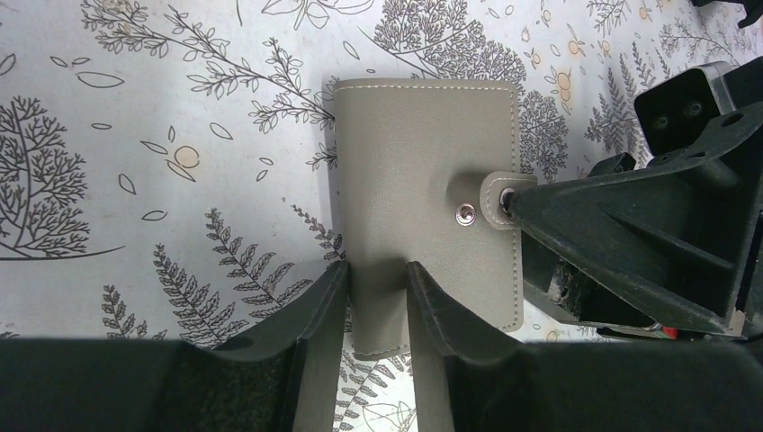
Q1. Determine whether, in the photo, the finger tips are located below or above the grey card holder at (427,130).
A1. In the photo, the finger tips are below the grey card holder at (427,130).

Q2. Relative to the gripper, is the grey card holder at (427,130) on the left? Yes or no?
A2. no

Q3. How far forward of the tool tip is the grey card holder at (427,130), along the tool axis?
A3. I'd say 4.2 centimetres.

